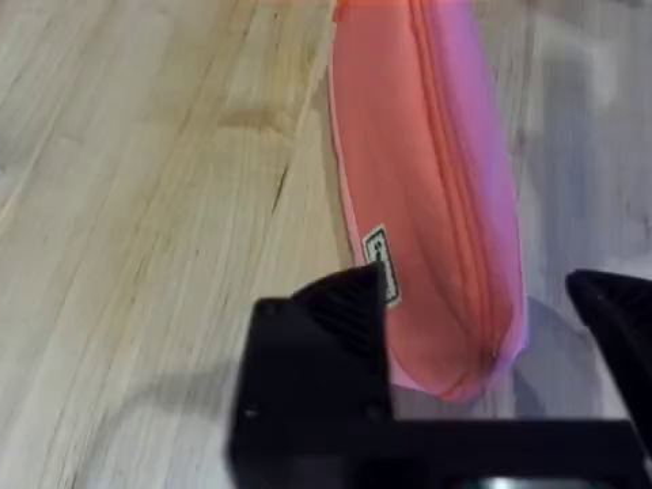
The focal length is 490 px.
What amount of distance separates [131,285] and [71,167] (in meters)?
0.082

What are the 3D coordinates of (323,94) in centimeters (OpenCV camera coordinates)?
(-0.1, -9.3, 30.9)

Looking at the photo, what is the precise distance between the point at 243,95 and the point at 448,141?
15.8cm

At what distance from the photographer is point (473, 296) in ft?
0.596

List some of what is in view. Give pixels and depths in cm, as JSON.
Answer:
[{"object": "bag", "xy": [424, 163], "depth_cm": 20.3}]

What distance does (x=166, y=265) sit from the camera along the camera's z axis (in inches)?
10.63

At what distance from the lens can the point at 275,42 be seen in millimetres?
324

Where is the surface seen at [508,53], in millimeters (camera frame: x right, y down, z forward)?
(120, -126, 318)

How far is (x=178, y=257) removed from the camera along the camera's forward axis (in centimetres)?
27.1

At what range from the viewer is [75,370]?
0.251 meters

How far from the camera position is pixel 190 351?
0.829ft

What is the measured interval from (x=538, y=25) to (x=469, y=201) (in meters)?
0.208

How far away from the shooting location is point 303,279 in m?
0.265

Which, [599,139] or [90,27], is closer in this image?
[599,139]

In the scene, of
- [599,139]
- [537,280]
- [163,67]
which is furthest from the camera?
[163,67]

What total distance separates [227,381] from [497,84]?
9.43 inches

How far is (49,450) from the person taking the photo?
0.238 m

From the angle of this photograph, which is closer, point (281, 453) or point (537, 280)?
point (281, 453)
